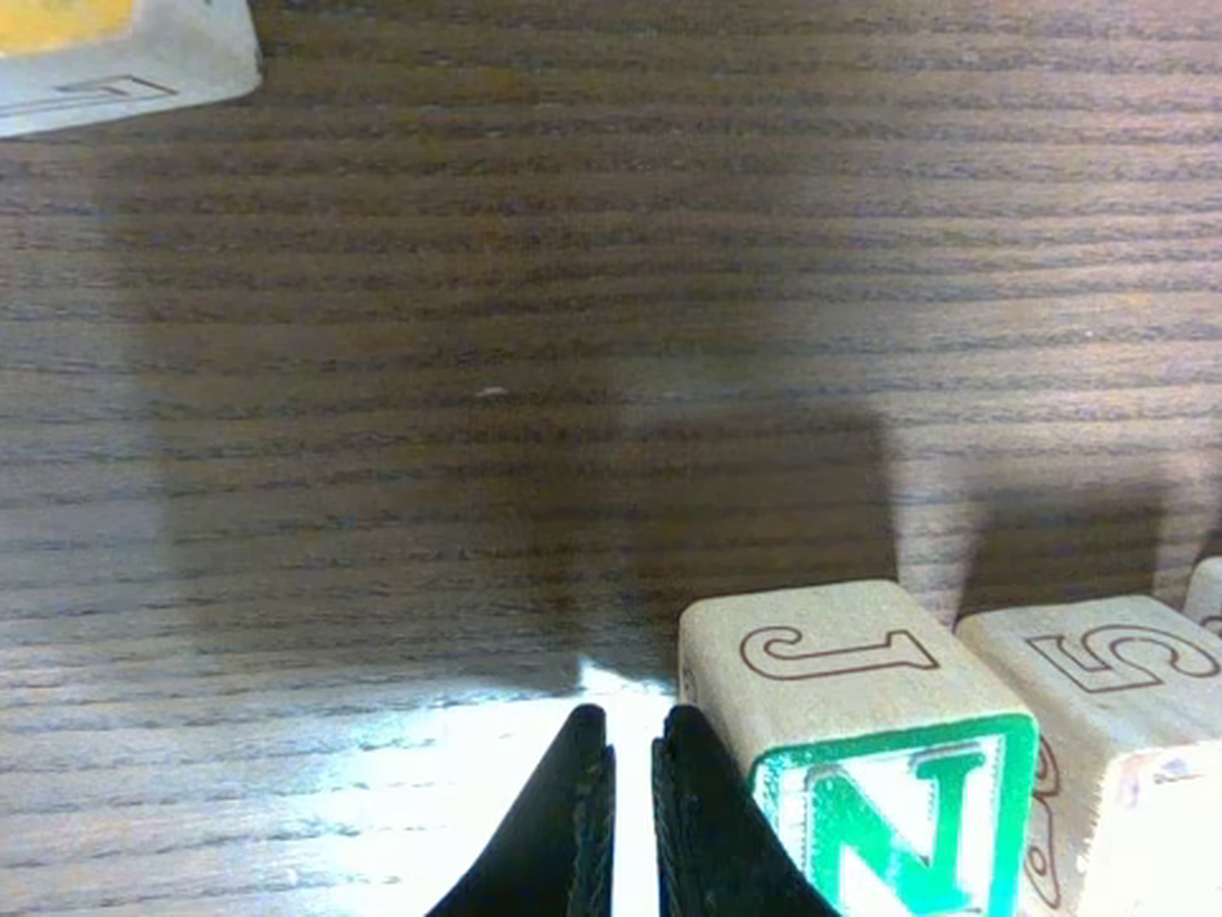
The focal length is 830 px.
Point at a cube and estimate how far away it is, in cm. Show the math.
Location: (871, 727)
Edge pixels: (729, 745), (1032, 750)
Size in pixels = √((1032 − 729)² + (750 − 745)²) = 303 px
Physical size ≈ 3.0 cm
Depth = focal length × physical size / size in pixels = 830 × 3.0 / 303 = 8.2 cm
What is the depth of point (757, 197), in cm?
9.0
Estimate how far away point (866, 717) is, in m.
0.080
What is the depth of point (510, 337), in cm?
9.0
